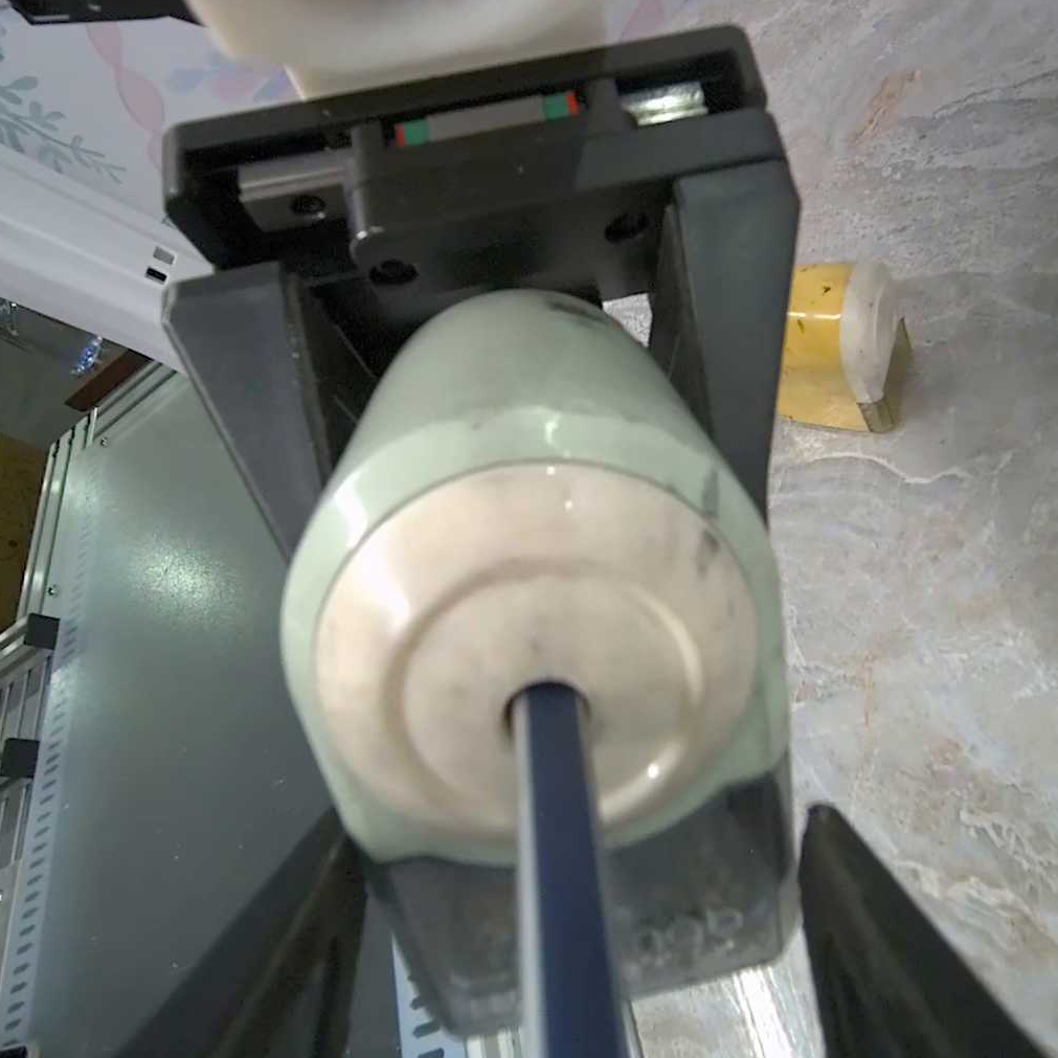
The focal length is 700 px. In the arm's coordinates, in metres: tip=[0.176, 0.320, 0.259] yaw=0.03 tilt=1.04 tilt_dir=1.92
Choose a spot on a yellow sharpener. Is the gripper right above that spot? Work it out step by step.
Yellow sharpener: pixel (843, 323)
Going straight down, the gripper lands at: (599, 841)
Error right in the image ≈ 0.028 m
Error up in the image ≈ 0.179 m
Image right, in the arm's axes = (cos(yaw), sin(yaw)) = (cos(0.03), sin(0.03)) = (1.000, 0.030)
Image up, in the arm's axes = (-sin(yaw), cos(yaw)) = (-0.030, 1.000)
Move = error right * image right + error up * image up = 0.028 * (1.000, 0.030) + 0.179 * (-0.030, 1.000) = (0.023, 0.180) m
Target = tip + move = (0.176, 0.320) + (0.023, 0.180) = (0.199, 0.500) m
Length of the move = sqrt(0.023^2 + 0.180^2) = 0.181 m
Lined up (within 0.02 m)? 0.181 >= 0.02, so no
